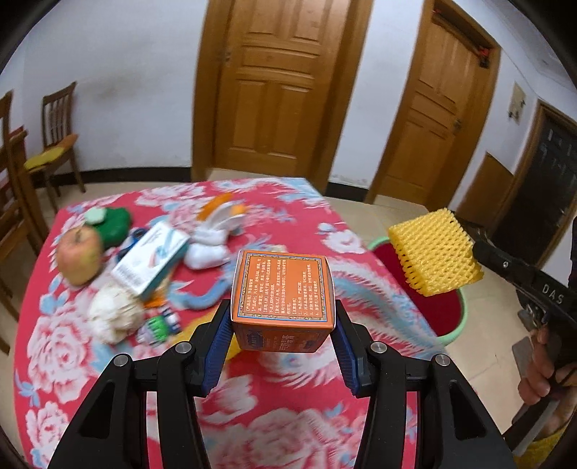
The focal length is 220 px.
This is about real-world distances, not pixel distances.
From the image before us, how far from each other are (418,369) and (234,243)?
27.9cm

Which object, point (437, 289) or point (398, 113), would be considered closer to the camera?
point (437, 289)

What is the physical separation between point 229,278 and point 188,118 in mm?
1397

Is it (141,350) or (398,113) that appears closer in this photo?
(141,350)

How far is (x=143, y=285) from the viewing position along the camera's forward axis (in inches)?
7.55

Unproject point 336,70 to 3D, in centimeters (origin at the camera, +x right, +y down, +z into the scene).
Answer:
(36.3, -120.4, 114.2)

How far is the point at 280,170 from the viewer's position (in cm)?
172.8

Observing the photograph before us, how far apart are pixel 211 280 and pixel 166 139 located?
1452mm

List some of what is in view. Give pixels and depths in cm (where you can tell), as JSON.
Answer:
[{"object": "white plush toy", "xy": [213, 240], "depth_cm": 25.3}, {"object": "white-and-blue carton", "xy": [152, 262], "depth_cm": 20.9}, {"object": "pale crumpled wad", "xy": [112, 316], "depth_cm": 13.9}, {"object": "apple", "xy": [78, 258]}, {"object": "red floral tablecloth", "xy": [72, 367]}, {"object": "small orange cardboard box", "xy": [283, 289], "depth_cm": 10.6}]

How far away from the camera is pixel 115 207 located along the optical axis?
12.95 inches

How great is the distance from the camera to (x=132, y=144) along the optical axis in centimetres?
121.8

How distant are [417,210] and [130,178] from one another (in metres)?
2.53

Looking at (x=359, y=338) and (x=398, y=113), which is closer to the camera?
(x=359, y=338)

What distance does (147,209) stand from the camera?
1.104ft

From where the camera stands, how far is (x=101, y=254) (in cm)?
21.4

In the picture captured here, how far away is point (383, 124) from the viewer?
1.27 meters

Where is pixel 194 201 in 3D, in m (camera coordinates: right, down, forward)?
(-0.161, -0.081, 0.374)

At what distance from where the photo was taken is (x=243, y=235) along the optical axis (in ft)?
1.07
